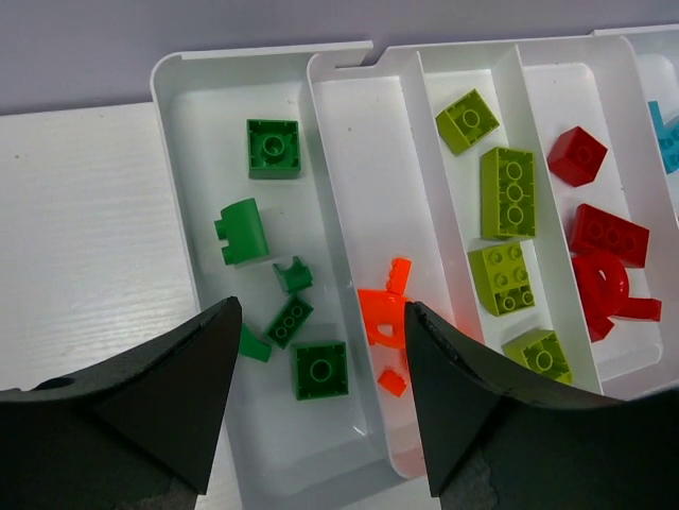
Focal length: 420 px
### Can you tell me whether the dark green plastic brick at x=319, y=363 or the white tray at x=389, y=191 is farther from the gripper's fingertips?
white tray

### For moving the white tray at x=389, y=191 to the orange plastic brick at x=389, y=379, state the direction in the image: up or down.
down

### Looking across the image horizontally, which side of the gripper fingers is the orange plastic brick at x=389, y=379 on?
right

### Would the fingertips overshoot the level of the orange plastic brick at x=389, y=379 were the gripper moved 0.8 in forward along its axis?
No

